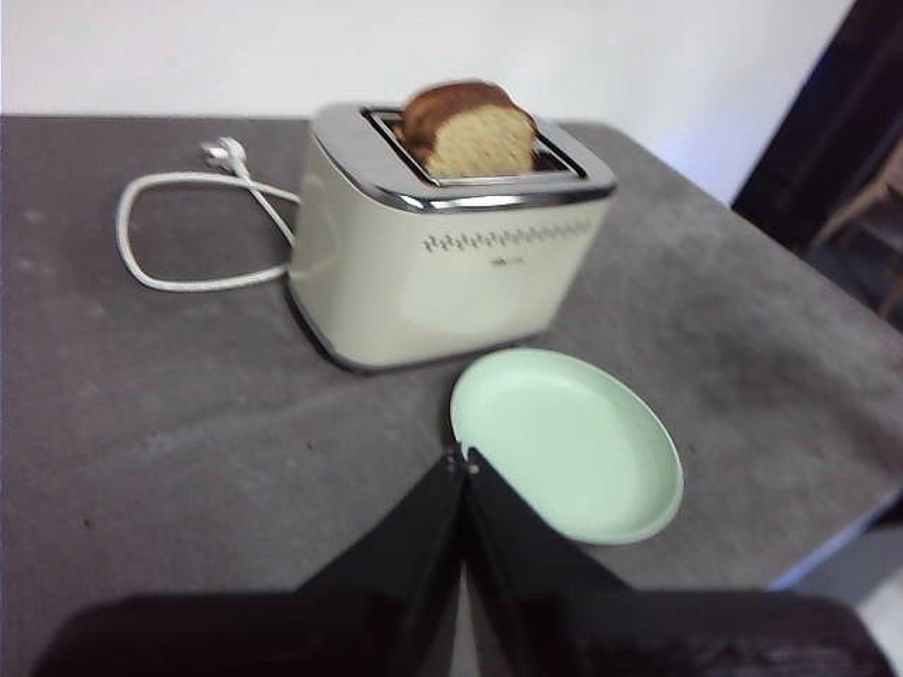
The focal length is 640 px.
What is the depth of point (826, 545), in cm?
54.9
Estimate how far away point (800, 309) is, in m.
0.855
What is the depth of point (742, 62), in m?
1.320
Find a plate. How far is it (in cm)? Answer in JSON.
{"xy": [565, 446], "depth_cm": 54.0}
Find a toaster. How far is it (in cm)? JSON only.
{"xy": [445, 248], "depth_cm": 46.5}
